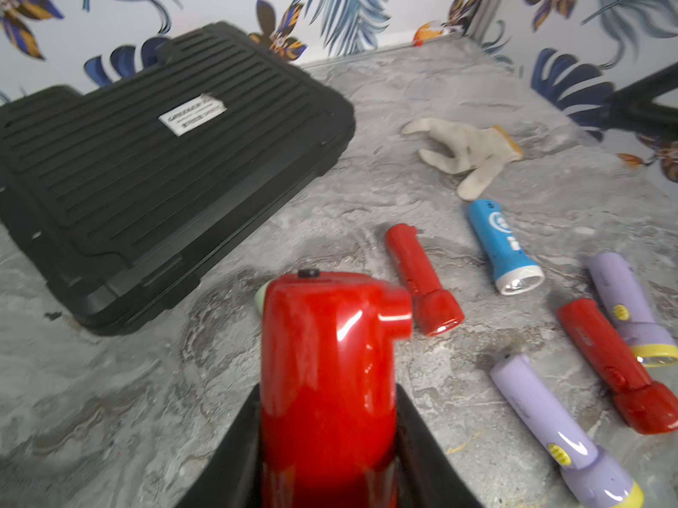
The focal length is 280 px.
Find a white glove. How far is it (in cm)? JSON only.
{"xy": [485, 149], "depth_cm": 44.1}
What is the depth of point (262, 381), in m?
0.073
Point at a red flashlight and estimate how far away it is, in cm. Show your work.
Pixel: (437, 311)
Endpoints: (390, 229), (446, 330)
Apparent size = √((446 - 390)² + (330 - 229)²) = 115 px
True size ≈ 12.1 cm
Depth = focal length · true size / apparent size = 280 · 12.1 / 115 = 29.5 cm
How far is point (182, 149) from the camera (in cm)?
29.6
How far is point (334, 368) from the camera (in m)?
0.064
